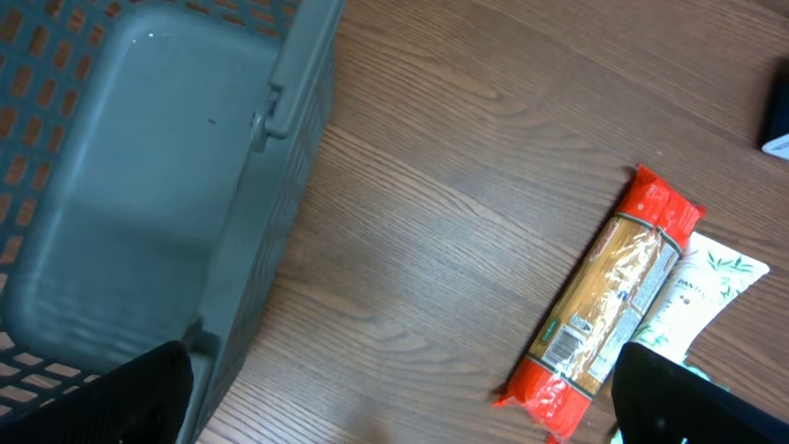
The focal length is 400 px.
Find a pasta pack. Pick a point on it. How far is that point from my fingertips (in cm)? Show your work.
Where the fingertips would meet: pixel (392, 365), depth ~ 9.5 cm
Pasta pack: pixel (598, 312), depth ~ 40.7 cm
Ahead = object depth - fingertip depth = 40.7 - 9.5 = 31.2 cm
Right of the fingertips ~ 20.7 cm
Down from the fingertips ~ 5.8 cm
Distance = sqrt(ahead**2 + right**2 + down**2) = sqrt(31.2**2 + 20.7**2 + 5.8**2) = 37.9 cm
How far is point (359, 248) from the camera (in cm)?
43.6
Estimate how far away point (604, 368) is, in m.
0.404
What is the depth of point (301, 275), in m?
0.430
